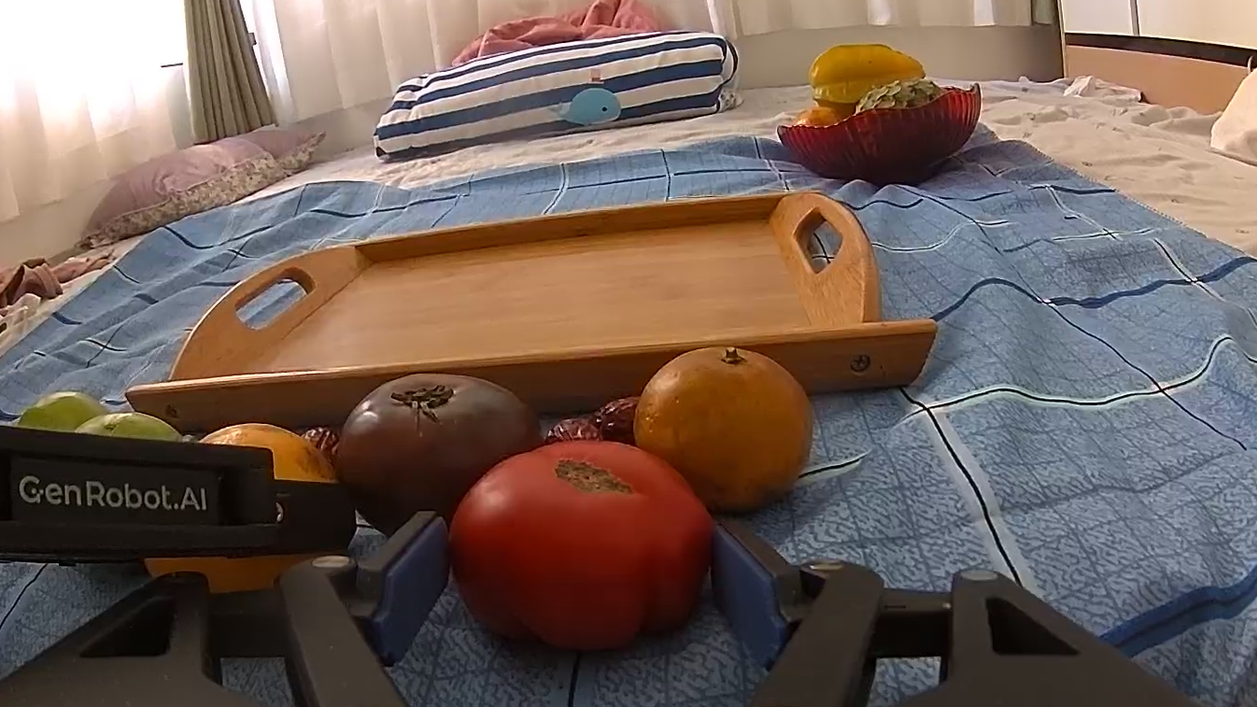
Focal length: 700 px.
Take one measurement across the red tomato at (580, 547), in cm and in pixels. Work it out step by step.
True size ≈ 4.4 cm
Edge pixels: (580, 441), (580, 649)
Size in pixels = 649 − 441 = 208 px
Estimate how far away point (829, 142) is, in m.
0.593
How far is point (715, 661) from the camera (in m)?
0.139
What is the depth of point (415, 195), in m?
0.730
